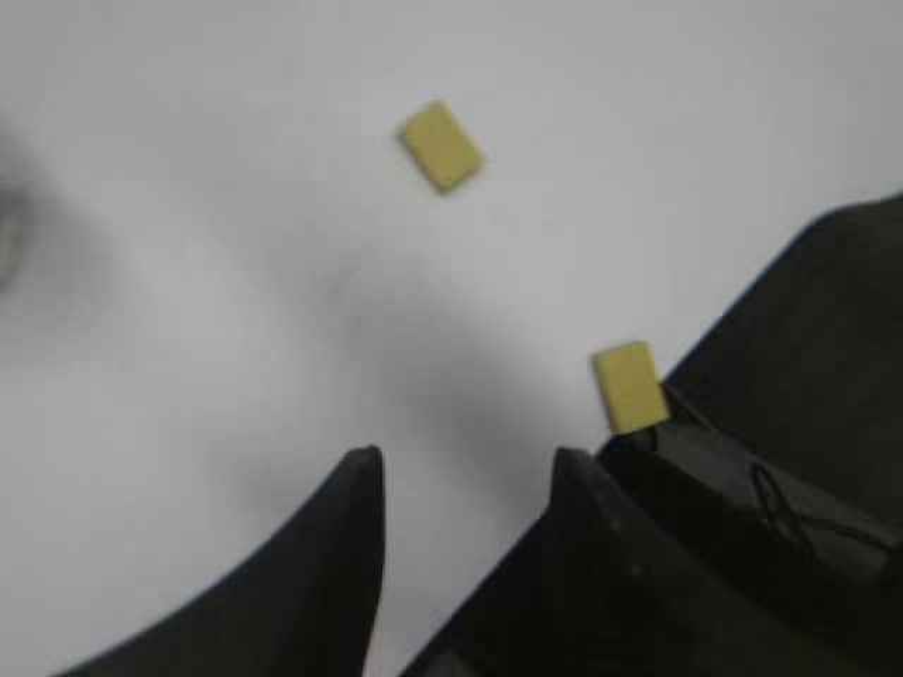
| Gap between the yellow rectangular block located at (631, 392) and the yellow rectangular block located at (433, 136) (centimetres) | 8.6 |
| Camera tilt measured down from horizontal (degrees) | 79 |
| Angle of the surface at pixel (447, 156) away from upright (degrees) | 83 |
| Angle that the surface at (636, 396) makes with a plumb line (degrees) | 85 |
